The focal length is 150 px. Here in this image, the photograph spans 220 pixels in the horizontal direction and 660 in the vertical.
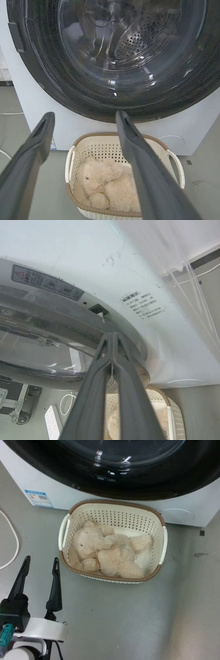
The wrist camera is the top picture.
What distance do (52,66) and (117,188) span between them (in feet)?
1.191

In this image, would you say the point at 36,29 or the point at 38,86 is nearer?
the point at 36,29

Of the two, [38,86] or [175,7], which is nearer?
[175,7]

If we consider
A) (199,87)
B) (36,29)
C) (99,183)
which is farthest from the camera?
(99,183)

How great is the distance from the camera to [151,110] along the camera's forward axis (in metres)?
0.413

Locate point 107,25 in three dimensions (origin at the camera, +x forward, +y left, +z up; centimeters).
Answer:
(36.4, 0.7, 20.0)

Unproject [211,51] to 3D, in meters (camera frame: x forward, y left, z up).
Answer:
(0.336, -0.207, 0.120)

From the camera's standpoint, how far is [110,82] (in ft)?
1.412

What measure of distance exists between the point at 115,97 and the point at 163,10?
222 millimetres

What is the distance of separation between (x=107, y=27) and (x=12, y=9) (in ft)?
0.679

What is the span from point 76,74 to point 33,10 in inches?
6.42

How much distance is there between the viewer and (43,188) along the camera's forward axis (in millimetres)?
508

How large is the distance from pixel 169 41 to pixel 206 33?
0.078 metres

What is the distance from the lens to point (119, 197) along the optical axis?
0.419 meters

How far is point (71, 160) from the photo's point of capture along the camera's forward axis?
459mm

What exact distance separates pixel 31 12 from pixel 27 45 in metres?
0.066

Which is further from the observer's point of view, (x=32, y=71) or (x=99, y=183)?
(x=99, y=183)

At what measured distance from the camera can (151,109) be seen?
1.351 feet

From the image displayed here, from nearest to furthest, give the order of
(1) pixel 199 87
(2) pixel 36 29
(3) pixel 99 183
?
(2) pixel 36 29, (1) pixel 199 87, (3) pixel 99 183

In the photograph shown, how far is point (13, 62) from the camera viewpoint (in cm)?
35.9

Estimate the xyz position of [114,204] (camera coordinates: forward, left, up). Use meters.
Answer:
(0.419, -0.011, -0.253)

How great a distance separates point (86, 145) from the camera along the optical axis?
52.1cm

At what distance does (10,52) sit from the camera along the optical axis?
34.3 cm
